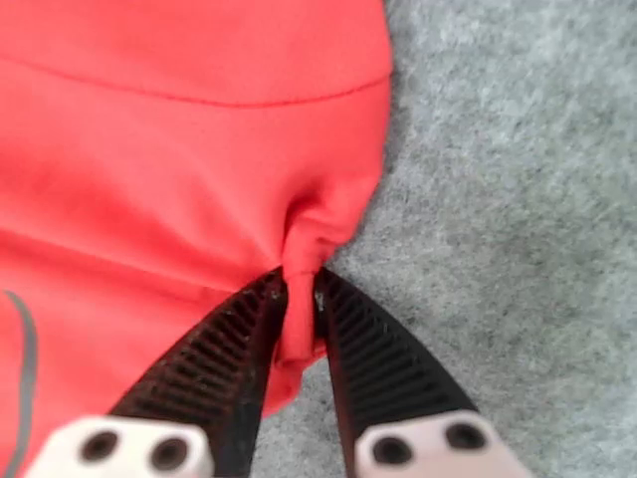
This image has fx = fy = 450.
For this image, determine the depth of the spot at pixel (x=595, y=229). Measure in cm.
about 11.8cm

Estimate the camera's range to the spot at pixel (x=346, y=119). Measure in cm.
about 10.6cm

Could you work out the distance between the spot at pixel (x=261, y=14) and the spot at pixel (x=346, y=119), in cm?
about 2.9cm

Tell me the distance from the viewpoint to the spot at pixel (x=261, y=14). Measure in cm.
about 9.9cm

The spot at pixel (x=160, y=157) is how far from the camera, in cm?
about 11.2cm

